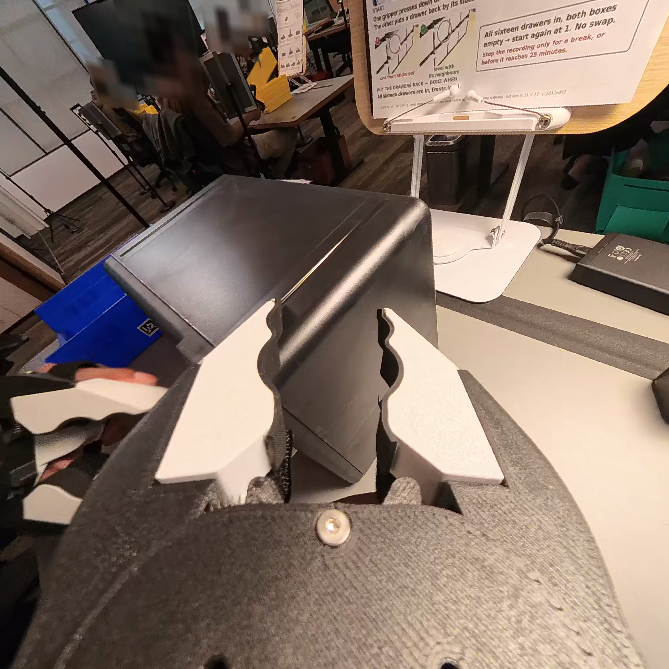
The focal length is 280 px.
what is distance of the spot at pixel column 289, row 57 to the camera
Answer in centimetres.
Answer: Around 229.5 cm
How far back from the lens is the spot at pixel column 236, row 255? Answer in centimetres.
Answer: Around 19.9 cm
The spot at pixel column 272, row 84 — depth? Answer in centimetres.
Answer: Around 224.6 cm
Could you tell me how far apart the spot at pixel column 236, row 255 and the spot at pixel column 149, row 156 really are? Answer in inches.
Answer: Around 192.4 in
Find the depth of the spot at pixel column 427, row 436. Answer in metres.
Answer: Around 0.072 m
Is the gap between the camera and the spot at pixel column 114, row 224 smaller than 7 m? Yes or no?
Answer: Yes
